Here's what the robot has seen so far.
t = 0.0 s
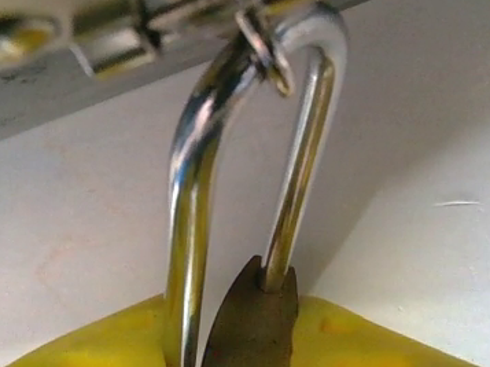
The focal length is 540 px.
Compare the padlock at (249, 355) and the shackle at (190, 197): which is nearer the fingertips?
the padlock
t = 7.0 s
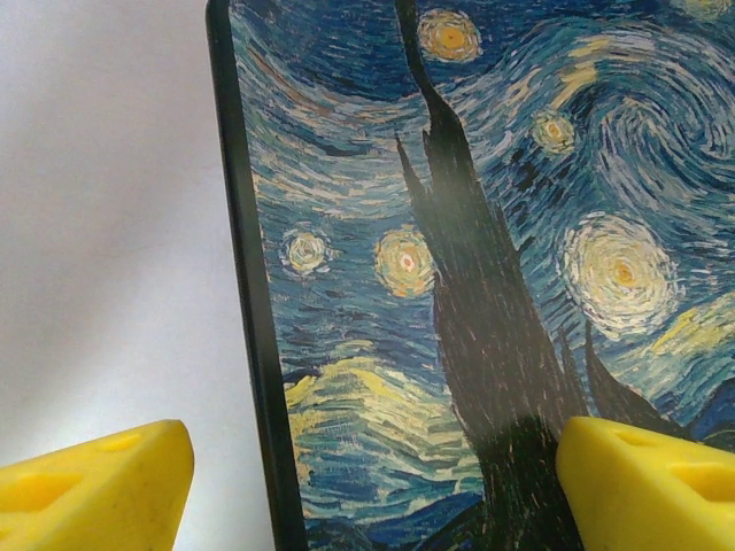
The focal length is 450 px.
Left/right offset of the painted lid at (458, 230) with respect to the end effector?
1.9 centimeters to the right
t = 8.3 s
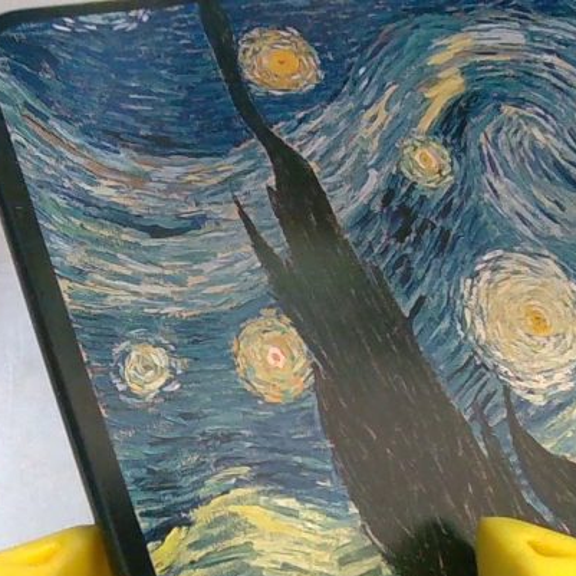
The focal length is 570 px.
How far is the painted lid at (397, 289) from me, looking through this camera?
roughly 9.9 centimeters
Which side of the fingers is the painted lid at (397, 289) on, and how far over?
1.9 centimeters to the right
